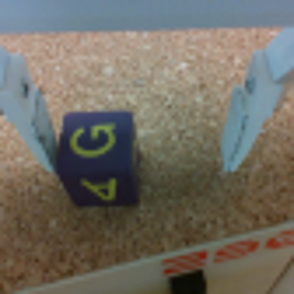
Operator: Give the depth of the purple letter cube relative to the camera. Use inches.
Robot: 6 inches
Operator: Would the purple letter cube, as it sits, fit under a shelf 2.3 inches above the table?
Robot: Yes
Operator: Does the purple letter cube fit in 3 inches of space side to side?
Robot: Yes
